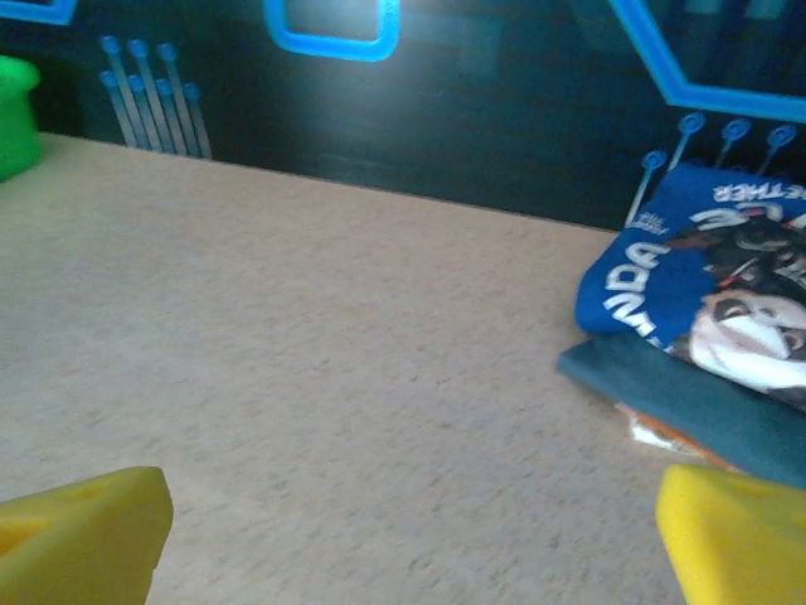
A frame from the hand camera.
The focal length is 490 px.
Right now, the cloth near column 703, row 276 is three hundred twenty-five millimetres from the gripper tips.
